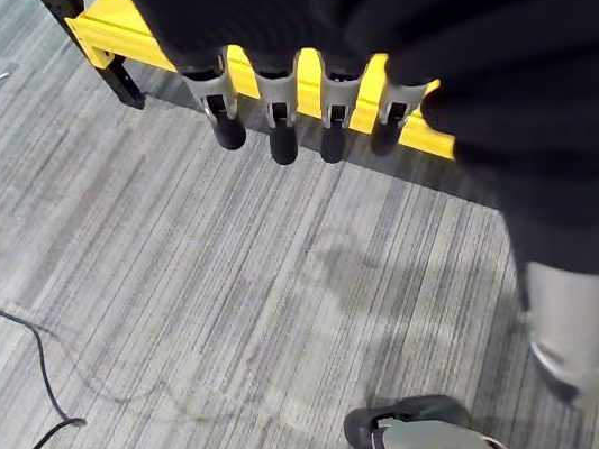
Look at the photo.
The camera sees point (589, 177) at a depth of 77 mm.
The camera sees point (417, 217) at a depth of 654 mm.
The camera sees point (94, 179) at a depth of 729 mm.
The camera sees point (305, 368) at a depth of 583 mm.
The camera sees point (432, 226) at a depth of 646 mm.
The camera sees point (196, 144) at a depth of 740 mm.
